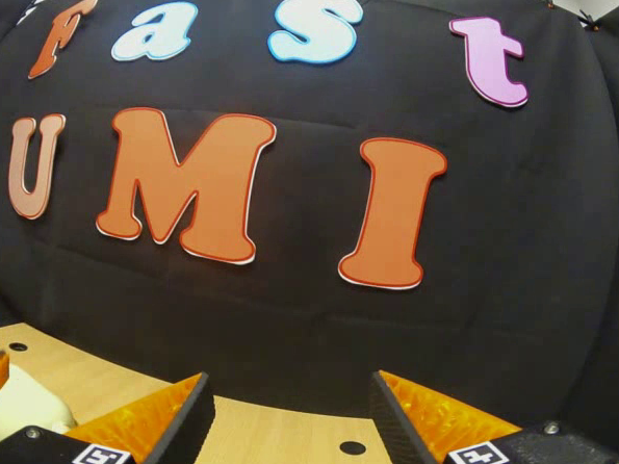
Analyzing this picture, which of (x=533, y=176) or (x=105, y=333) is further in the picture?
(x=105, y=333)

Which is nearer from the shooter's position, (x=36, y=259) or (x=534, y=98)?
(x=534, y=98)

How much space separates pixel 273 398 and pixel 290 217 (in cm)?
44.4

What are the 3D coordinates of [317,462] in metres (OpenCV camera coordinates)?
(0.023, 0.472, 0.466)

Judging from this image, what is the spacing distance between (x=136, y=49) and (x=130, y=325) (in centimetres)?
73.1

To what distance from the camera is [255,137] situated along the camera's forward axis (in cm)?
57.5

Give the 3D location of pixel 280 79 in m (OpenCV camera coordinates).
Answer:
(-0.052, -0.329, 0.572)

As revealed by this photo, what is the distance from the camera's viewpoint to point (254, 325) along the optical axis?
61.4 centimetres

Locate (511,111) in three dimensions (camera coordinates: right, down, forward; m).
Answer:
(0.412, -0.271, 0.542)

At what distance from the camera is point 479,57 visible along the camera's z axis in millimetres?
535

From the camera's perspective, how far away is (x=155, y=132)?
1.926 feet

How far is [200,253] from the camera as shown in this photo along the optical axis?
0.60 metres

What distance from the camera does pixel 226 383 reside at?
638 millimetres

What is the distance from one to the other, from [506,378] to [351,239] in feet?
1.69

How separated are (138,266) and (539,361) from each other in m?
0.92

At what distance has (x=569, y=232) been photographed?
1.816ft

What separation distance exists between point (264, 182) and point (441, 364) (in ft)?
1.77

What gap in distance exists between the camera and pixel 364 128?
566 mm

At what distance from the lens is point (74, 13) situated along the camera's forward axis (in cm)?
61.3

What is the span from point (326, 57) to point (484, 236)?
490mm
